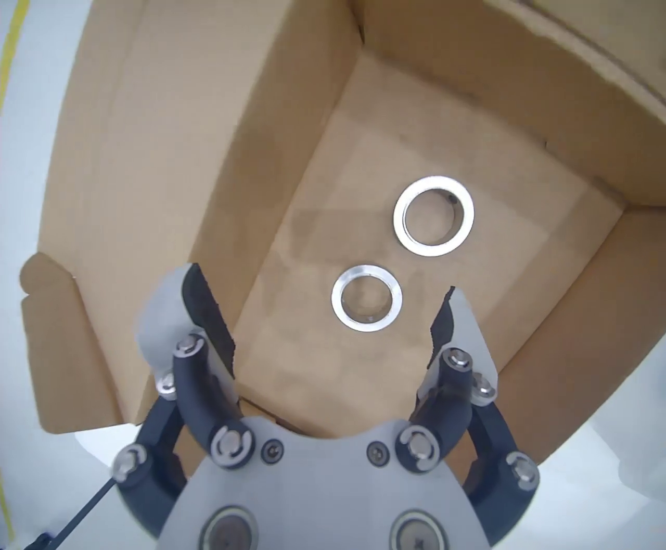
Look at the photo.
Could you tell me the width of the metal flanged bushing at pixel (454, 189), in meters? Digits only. 0.049
